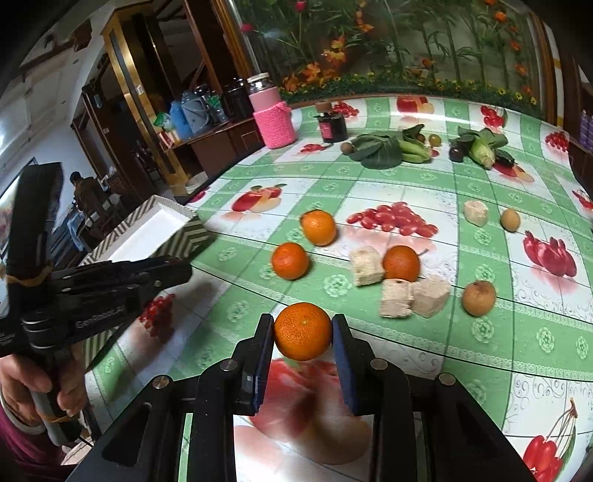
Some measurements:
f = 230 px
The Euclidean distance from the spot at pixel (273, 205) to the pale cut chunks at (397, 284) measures 21.1 cm.
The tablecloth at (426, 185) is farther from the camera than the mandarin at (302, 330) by 14.3 cm.
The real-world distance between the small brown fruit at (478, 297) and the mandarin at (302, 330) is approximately 12.2 cm.
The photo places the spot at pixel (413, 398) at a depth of 6.2 cm.
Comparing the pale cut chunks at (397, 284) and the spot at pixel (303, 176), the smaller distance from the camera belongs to the pale cut chunks at (397, 284).
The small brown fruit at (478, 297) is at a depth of 12.0 cm.
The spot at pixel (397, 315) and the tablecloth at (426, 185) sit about 19.8 cm from each other.
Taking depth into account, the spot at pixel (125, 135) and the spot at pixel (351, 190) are 452.4 cm apart.
